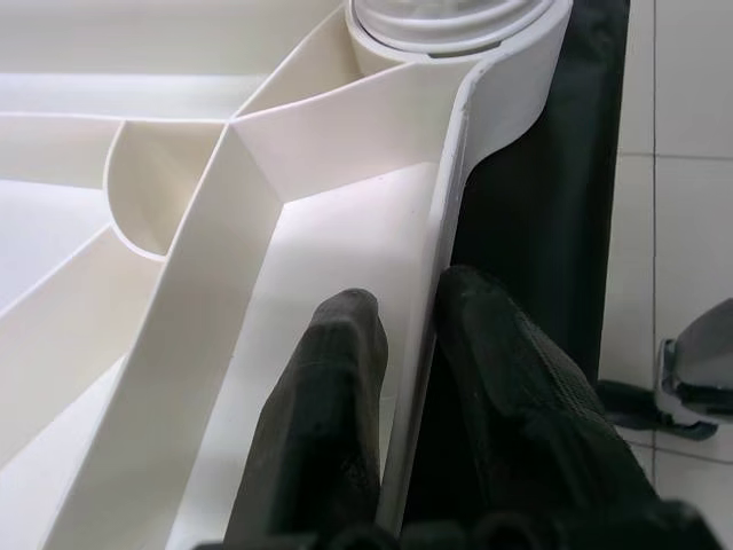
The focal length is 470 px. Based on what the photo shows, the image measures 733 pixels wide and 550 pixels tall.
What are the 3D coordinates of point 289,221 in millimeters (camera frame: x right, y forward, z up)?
(-28, 161, 18)

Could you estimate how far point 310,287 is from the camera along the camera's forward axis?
0.470ft

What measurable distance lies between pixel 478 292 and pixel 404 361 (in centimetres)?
1.9

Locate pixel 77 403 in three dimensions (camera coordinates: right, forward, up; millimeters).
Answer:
(-89, 141, -39)

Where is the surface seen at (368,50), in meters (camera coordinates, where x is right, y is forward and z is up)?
(-0.001, 0.136, 0.065)

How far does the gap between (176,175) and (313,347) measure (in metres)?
0.109

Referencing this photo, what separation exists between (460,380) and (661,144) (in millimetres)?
971

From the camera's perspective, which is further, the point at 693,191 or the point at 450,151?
the point at 693,191

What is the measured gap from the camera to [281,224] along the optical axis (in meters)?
0.162

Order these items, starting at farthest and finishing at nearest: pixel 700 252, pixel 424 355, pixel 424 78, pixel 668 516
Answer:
pixel 700 252 → pixel 424 78 → pixel 424 355 → pixel 668 516

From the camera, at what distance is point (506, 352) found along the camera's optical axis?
0.220ft

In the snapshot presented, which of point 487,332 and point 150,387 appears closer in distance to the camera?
point 487,332

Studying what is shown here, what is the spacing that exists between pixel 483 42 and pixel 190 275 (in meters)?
0.097

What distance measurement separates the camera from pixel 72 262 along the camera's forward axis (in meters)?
0.133

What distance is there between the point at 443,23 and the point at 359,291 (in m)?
0.074

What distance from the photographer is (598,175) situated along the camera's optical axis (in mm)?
151

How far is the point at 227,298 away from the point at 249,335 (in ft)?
0.043

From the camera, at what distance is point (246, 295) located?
5.83 inches

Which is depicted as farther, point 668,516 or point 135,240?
point 135,240

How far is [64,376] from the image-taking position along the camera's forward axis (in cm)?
13.9

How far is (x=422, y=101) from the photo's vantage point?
12.9cm

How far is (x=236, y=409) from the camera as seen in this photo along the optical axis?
130mm

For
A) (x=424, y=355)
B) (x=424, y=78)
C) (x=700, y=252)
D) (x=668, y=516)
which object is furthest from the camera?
(x=700, y=252)
